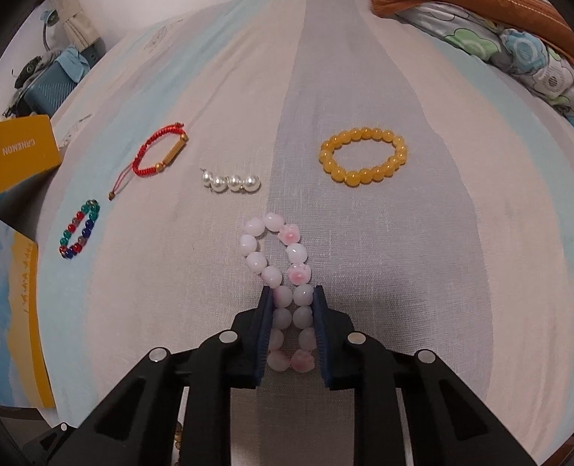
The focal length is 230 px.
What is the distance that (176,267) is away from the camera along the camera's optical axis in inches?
5.52

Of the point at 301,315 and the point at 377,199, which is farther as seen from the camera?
the point at 377,199

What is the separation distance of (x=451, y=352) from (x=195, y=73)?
17.79 inches

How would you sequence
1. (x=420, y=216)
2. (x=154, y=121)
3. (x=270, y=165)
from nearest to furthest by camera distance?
(x=420, y=216) < (x=270, y=165) < (x=154, y=121)

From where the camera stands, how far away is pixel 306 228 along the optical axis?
0.461 feet

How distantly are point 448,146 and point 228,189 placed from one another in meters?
0.191

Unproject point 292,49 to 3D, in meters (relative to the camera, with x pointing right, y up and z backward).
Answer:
(0.006, 0.295, -0.284)

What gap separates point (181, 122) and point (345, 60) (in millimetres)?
230

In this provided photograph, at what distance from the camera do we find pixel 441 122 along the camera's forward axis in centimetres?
17.4

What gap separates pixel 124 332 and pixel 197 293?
2.84 inches

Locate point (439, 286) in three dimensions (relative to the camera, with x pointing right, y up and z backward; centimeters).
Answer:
(9.1, -3.2, -11.4)

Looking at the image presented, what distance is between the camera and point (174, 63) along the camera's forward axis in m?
0.340

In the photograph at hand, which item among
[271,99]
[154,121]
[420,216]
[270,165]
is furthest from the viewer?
[154,121]

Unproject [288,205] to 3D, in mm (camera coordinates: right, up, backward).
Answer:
(1, 18, -149)

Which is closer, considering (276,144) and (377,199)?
(377,199)

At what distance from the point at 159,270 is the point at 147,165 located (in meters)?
0.114

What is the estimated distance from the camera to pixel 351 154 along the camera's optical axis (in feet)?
0.522

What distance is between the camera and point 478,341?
3.74 inches

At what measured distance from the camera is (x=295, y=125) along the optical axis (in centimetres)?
18.4

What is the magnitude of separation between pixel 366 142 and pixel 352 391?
171 millimetres

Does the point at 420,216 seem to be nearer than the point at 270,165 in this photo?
Yes

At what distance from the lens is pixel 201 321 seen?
124 mm

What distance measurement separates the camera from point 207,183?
16.3 cm
